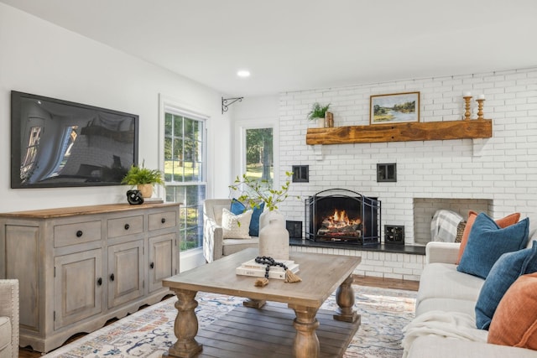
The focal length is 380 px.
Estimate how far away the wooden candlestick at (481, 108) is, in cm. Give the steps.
Edge pixels: (480, 98), (480, 119)
Physical size ≈ 24.7 cm
Apparent size = 119 − 98 = 21 px
Distance from the camera = focal length × physical size / apparent size = 380 × 24.7 / 21 = 447.0 cm
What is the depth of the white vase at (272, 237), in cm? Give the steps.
Edge pixels: (275, 218), (275, 260)
Physical size ≈ 30.1 cm
Apparent size = 260 − 218 = 42 px
Distance from the camera = focal length × physical size / apparent size = 380 × 30.1 / 42 = 272.3 cm
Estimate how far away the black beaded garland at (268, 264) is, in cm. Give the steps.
Edge pixels: (254, 259), (288, 269)
Physical size ≈ 23.0 cm
Apparent size = √((288 − 254)² + (269 − 259)²) = 35 px
Distance from the camera = focal length × physical size / apparent size = 380 × 23.0 / 35 = 249.7 cm
